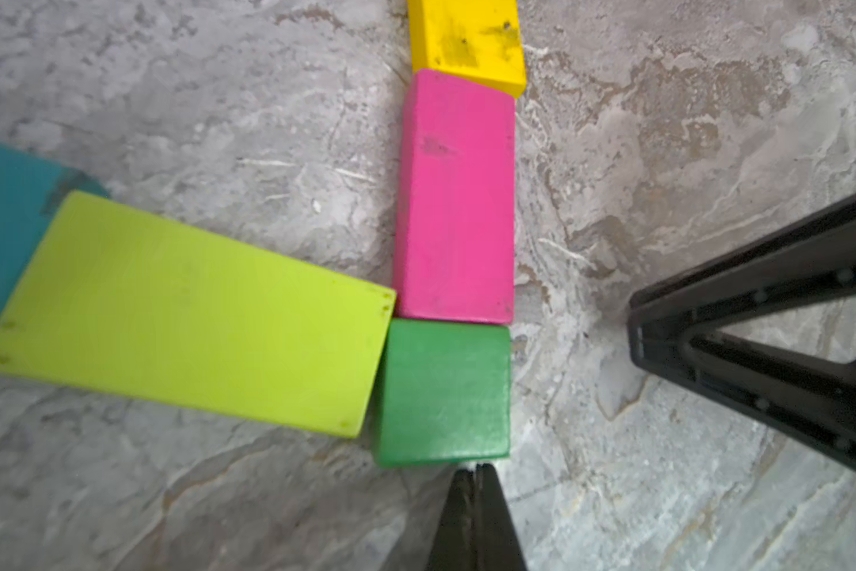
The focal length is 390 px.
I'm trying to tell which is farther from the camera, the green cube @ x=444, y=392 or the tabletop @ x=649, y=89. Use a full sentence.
Comparing how far the green cube @ x=444, y=392 and the tabletop @ x=649, y=89 are from the camera, the farther is the tabletop.
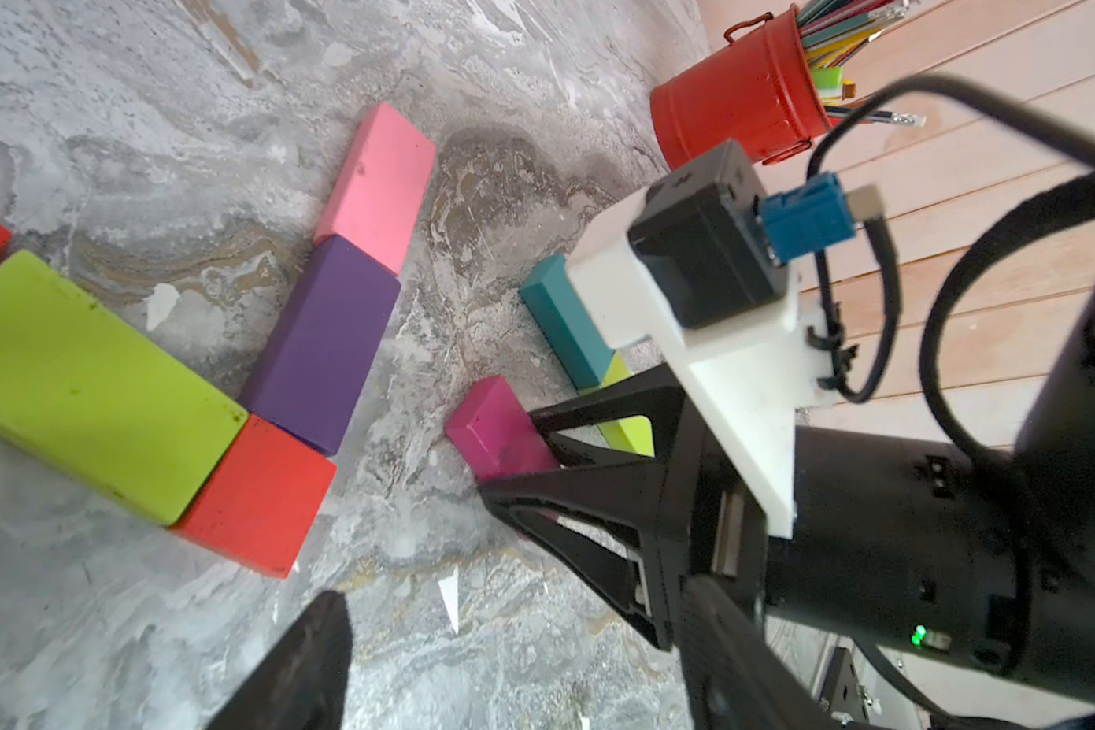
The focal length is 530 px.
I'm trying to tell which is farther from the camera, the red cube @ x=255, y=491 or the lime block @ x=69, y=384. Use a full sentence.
Comparing how far the red cube @ x=255, y=491 and the lime block @ x=69, y=384 are from the camera, the farther is the red cube.
